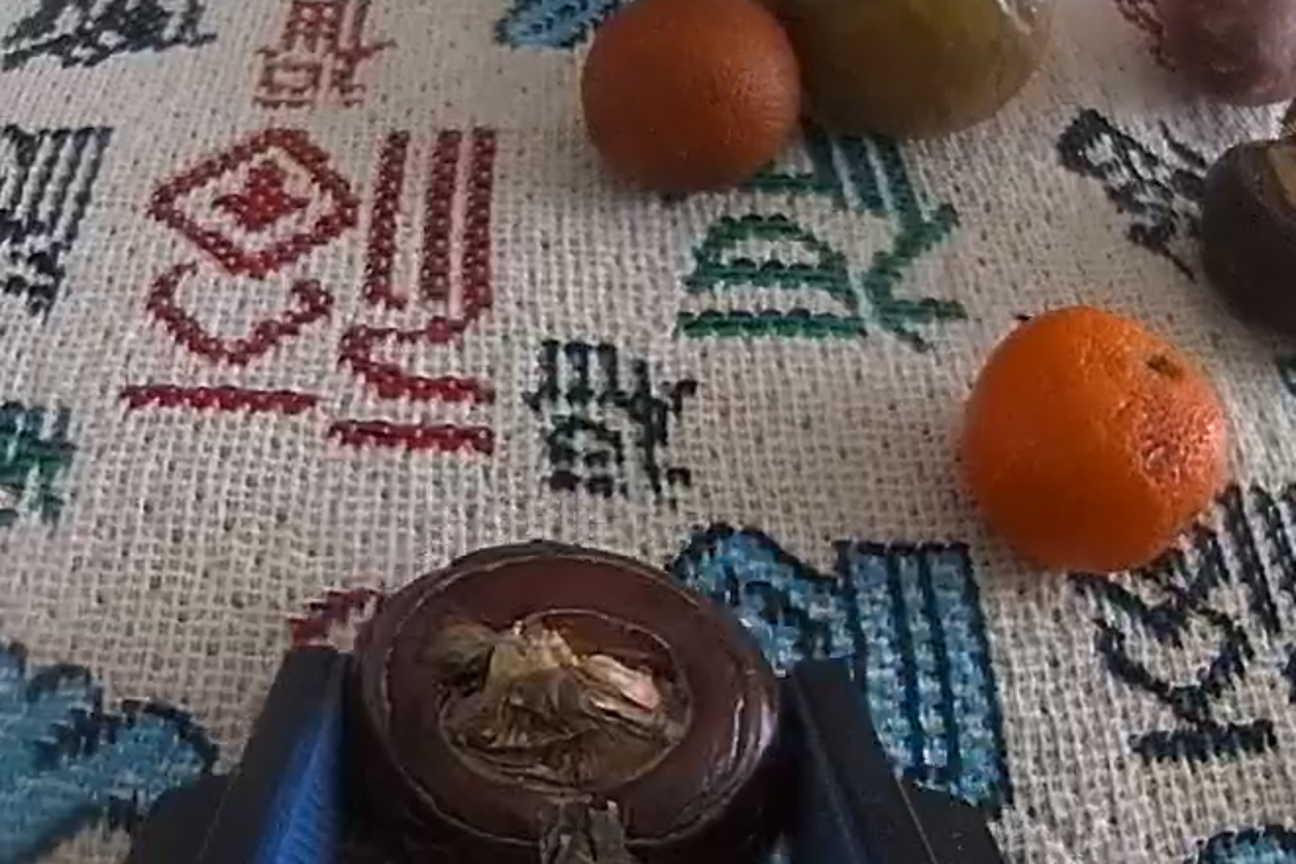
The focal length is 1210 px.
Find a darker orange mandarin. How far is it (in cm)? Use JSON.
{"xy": [690, 87], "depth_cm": 16.5}
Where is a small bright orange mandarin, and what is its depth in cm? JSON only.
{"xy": [1094, 436], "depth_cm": 12.7}
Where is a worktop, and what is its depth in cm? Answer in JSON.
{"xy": [179, 299], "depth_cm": 16.5}
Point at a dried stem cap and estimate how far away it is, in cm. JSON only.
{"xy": [568, 756], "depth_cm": 9.8}
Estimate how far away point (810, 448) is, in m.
0.153
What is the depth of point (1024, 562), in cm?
14.4
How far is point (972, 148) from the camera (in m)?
0.194
